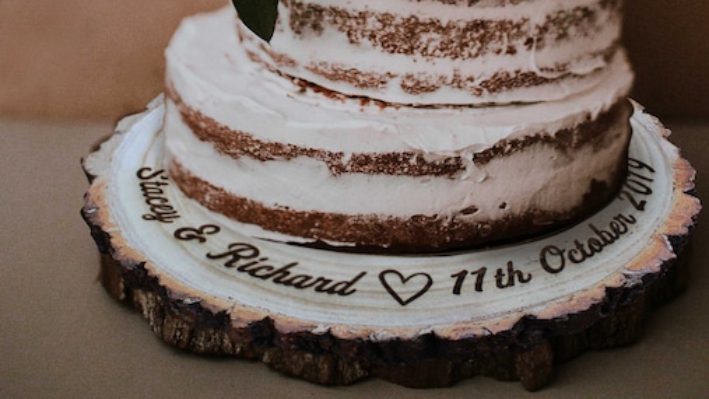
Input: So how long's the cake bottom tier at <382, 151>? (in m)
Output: 0.234 m
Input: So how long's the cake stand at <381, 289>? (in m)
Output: 0.288 m
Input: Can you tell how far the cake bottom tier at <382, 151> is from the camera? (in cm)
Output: 75.8 cm
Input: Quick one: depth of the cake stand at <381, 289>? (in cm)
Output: 75.6 cm
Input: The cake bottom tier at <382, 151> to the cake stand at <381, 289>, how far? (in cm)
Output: 6.7 cm
